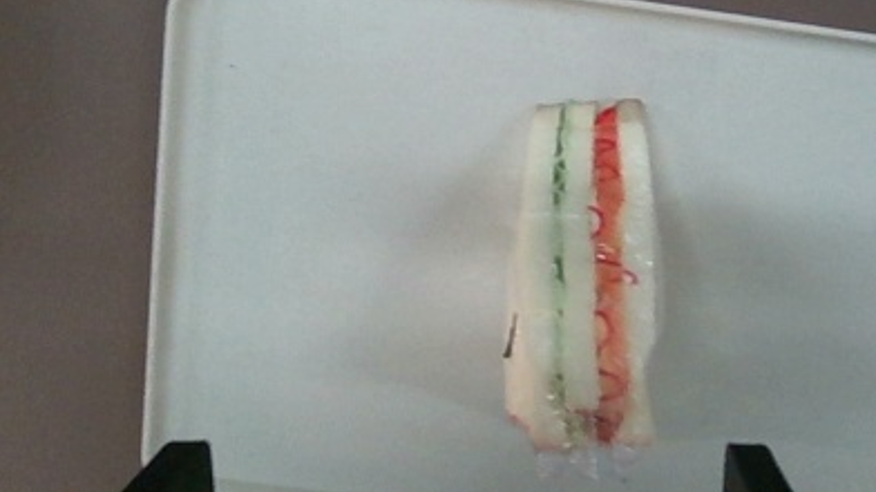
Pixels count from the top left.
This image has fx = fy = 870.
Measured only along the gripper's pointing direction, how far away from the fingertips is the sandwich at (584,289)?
17.2 centimetres
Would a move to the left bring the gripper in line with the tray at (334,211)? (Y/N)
Y
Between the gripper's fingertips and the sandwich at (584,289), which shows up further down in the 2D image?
the gripper's fingertips
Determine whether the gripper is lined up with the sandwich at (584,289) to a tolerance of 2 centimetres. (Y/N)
N
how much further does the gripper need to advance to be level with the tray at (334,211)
22.8 centimetres
